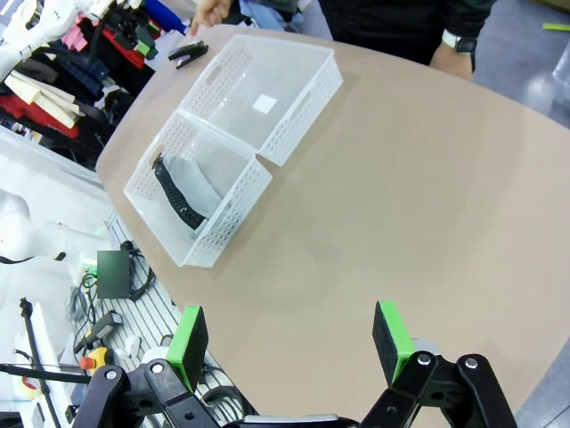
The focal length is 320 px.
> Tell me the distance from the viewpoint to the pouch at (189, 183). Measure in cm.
Estimated at 64.9 centimeters.
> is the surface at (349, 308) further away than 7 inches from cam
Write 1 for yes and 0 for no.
1
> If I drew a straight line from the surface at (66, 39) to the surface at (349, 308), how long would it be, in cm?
~185.7 centimeters
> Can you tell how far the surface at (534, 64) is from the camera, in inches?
Roughly 45.6 inches from the viewpoint.
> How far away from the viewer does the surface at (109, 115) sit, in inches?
Roughly 122.1 inches from the viewpoint.
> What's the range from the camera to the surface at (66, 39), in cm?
Close to 124.8 centimeters.
